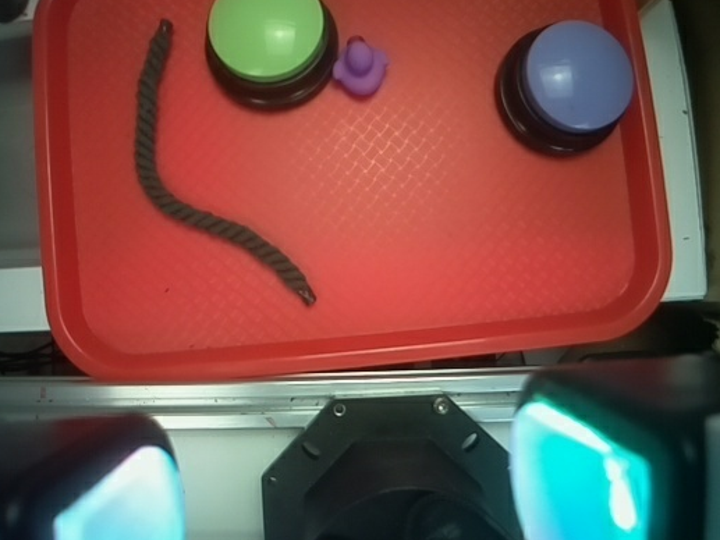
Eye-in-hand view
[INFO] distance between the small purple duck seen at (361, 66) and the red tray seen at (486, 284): 159 millimeters
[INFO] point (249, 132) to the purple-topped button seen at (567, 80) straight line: 202 millimeters
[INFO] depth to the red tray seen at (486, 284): 301 millimeters
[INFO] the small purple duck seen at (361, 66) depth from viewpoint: 279 millimeters
